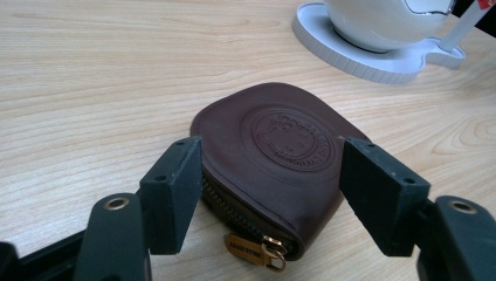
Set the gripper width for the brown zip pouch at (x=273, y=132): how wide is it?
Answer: 8.4 centimeters
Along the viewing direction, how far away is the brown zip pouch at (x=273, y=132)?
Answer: 14.2 centimeters
